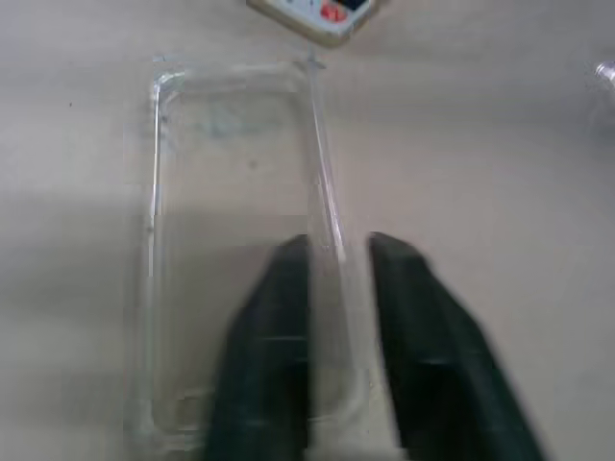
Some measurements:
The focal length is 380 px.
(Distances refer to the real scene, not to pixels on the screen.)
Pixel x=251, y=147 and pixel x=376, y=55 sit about 66mm from each other.
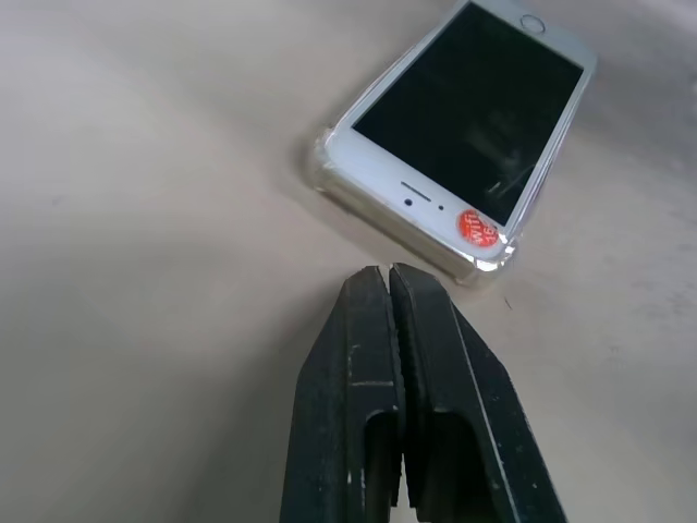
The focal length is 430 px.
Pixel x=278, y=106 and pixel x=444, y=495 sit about 108mm from each other.
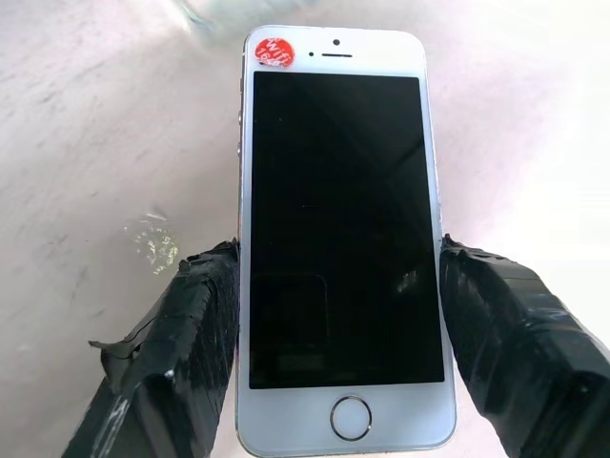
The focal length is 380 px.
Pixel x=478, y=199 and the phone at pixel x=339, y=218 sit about 78mm from each other.
